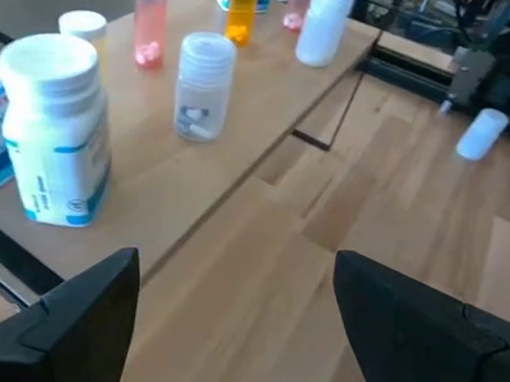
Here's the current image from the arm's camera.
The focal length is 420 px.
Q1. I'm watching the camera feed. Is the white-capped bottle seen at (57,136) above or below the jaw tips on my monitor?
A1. above

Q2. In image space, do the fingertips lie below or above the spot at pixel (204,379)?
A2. above

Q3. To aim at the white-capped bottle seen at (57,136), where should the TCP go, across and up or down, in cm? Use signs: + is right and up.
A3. -7.2, +2.0

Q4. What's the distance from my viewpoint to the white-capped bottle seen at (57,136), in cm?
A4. 17.1

